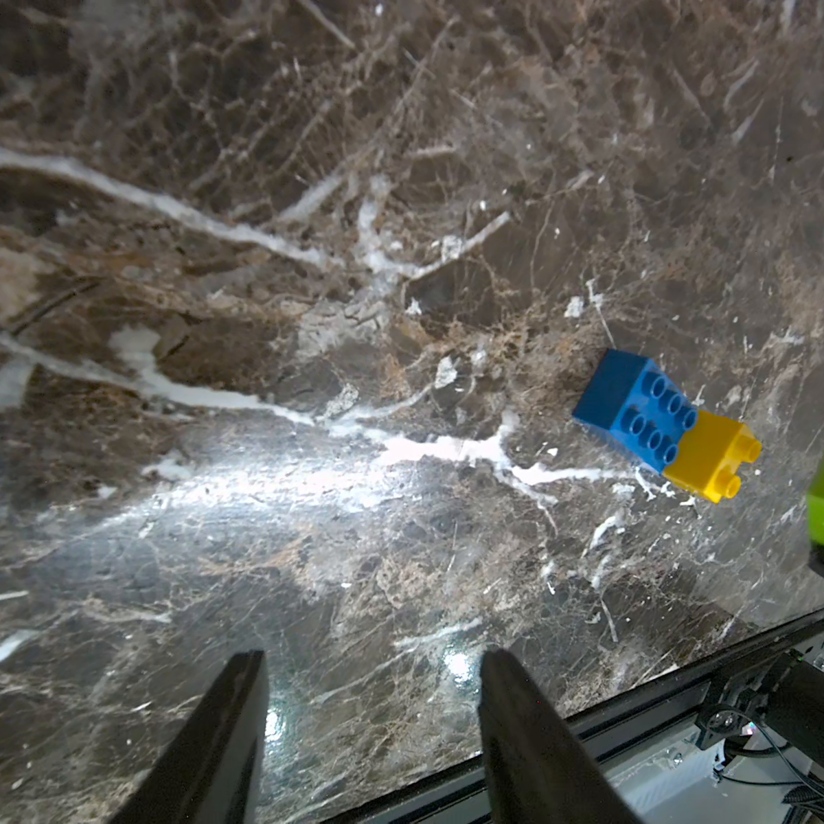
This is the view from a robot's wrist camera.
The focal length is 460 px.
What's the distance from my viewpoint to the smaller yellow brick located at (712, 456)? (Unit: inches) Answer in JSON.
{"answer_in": 7.8}
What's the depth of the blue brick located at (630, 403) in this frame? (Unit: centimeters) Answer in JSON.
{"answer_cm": 18.8}
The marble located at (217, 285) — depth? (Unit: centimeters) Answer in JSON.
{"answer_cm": 12.1}
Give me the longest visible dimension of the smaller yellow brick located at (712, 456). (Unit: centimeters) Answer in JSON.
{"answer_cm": 3.4}
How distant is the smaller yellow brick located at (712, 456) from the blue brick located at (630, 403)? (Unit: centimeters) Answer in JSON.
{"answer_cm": 4.8}
